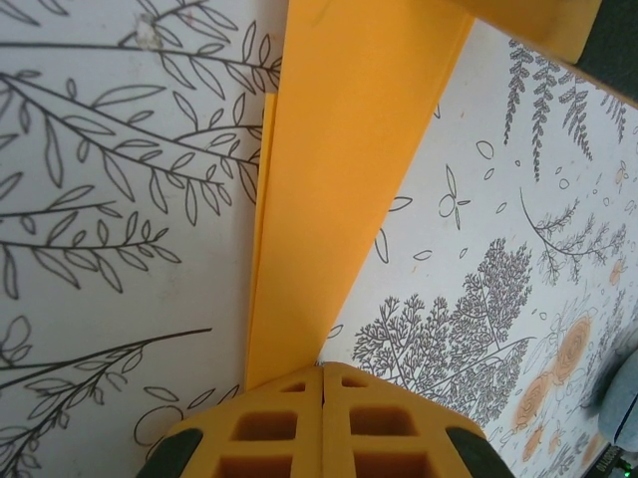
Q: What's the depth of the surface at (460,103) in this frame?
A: 9.9 cm
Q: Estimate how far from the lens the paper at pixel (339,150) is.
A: 7.8 cm
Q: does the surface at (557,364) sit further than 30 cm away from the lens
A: Nope
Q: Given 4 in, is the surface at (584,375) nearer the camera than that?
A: Nope
